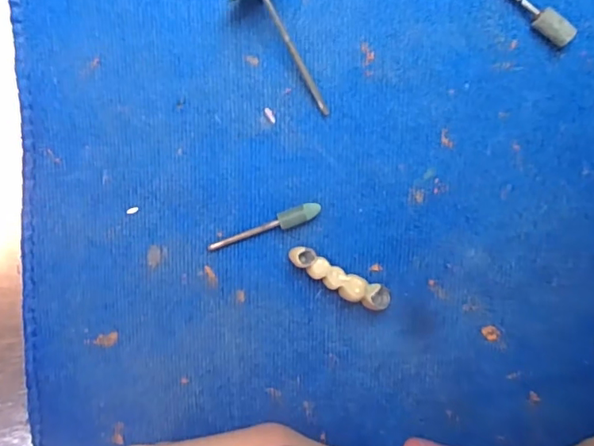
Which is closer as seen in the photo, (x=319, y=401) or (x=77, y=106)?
(x=77, y=106)

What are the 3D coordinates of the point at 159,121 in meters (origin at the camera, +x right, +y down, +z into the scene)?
(-0.047, -0.035, 0.171)

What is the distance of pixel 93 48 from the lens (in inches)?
6.53

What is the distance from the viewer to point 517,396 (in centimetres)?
19.2

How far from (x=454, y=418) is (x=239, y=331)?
8.8 centimetres

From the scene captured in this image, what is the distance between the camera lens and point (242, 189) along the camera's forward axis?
0.579 feet

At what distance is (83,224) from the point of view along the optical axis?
0.177m

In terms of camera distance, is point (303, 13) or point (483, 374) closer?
point (303, 13)

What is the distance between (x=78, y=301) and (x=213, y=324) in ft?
0.165

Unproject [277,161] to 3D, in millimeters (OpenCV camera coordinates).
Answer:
(-7, -21, 175)

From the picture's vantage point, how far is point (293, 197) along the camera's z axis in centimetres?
17.7

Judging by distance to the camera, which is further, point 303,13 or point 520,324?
point 520,324

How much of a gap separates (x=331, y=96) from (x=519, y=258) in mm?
87

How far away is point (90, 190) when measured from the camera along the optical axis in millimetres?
174

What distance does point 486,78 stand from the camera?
0.563 feet

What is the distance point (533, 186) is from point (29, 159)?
6.79 inches

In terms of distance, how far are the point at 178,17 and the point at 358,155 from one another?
76 millimetres

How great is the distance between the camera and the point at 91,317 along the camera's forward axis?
0.600 ft

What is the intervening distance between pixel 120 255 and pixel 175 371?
48mm

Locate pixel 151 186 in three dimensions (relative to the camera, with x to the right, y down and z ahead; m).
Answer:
(-0.051, -0.013, 0.175)

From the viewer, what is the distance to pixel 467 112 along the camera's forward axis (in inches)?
6.83
